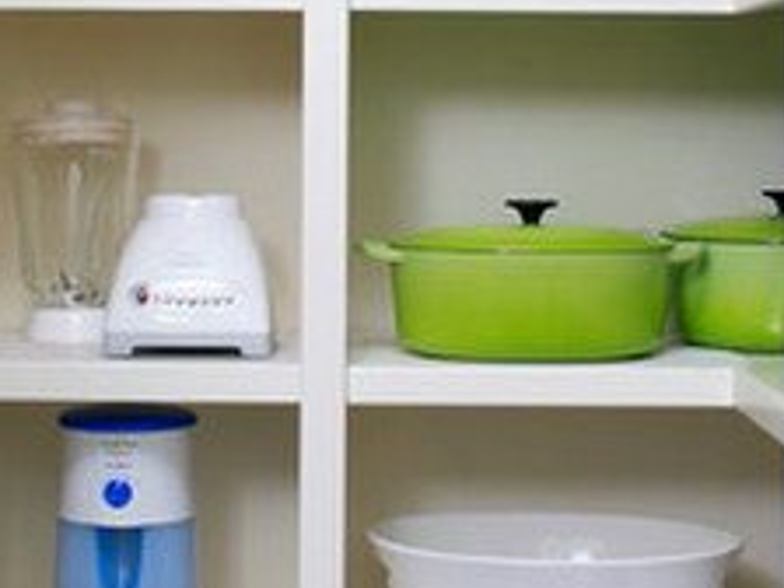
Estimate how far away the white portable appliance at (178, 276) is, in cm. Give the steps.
Edge pixels: (105, 305), (271, 304)
Actual span: about 17.2 cm
Span in the image = sqrt((271 - 105)^2 + (305 - 304)^2) = 166 px
Focal length: about 2060 px
Distance from the camera = focal length * actual span / span in the image = 2060 * 17.2 / 166 = 213.4 cm
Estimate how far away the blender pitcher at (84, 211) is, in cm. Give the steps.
Edge pixels: (76, 102), (76, 348)
Actual span: about 28.6 cm
Span in the image = 348 - 102 = 246 px
Distance from the camera = focal length * actual span / span in the image = 2060 * 28.6 / 246 = 239.5 cm
